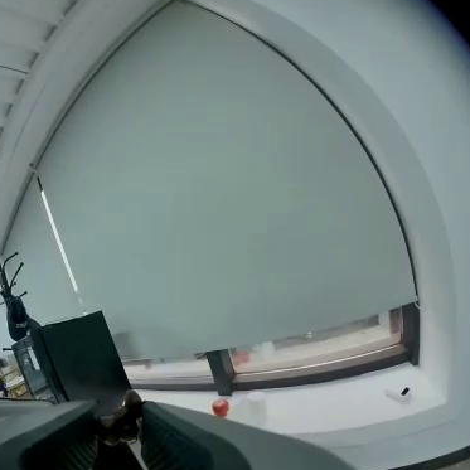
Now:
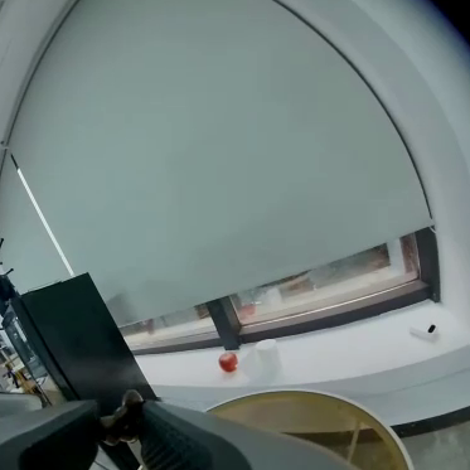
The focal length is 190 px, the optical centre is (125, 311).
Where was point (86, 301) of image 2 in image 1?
[96, 338]
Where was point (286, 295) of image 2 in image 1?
[279, 346]
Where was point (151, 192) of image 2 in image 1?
[169, 247]
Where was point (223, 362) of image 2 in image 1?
[216, 407]
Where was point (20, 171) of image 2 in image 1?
[44, 195]
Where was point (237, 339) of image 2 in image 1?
[230, 386]
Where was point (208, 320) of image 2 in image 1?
[205, 363]
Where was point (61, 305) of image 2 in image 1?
[74, 339]
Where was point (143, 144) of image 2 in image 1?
[168, 201]
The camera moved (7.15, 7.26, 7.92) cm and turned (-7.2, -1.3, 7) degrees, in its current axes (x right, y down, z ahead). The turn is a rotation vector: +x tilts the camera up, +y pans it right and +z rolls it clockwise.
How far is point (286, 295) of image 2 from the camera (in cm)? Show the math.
Match in image 1: (279, 346)
Lens distortion: too large to triangulate
Depth by eye: about 76.7 cm
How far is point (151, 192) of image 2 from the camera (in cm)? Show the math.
Match in image 1: (169, 247)
Lens distortion: too large to triangulate
Depth by eye: about 72.4 cm
